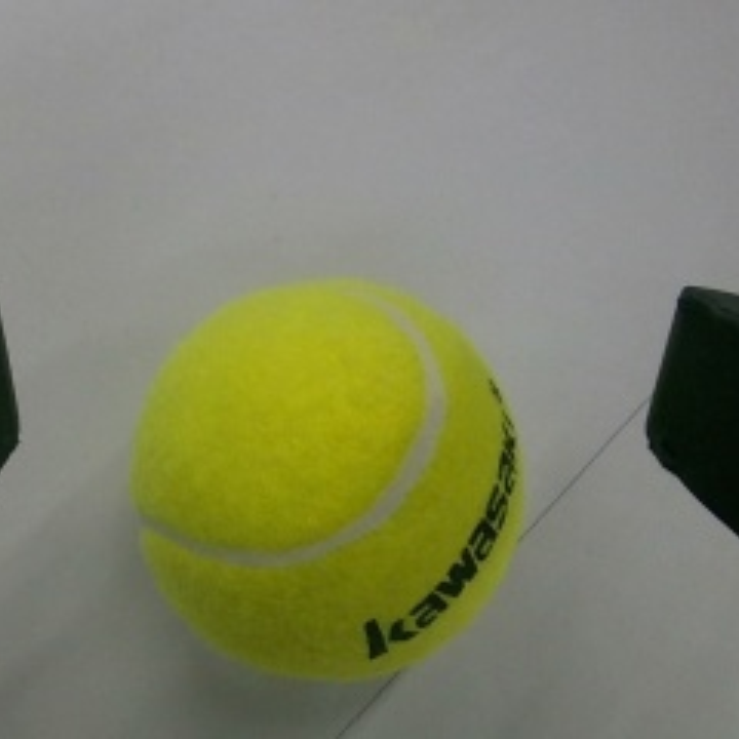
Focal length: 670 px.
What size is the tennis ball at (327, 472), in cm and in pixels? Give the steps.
True size ≈ 5.8 cm
Edges: (327, 281), (327, 678)
Size in pixels = 678 − 281 = 397 px
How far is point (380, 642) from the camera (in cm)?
9.2
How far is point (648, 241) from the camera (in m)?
0.179
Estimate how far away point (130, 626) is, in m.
0.134
